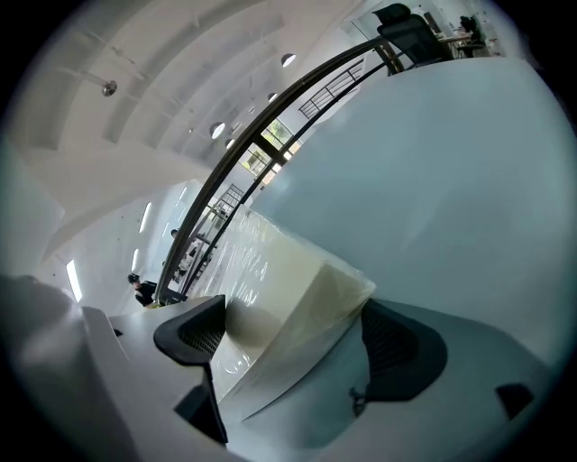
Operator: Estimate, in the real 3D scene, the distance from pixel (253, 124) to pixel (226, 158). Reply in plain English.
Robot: Close to 8 inches.
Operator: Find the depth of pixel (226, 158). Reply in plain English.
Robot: Around 21 inches.
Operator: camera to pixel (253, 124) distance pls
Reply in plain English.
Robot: Maybe 20 inches.
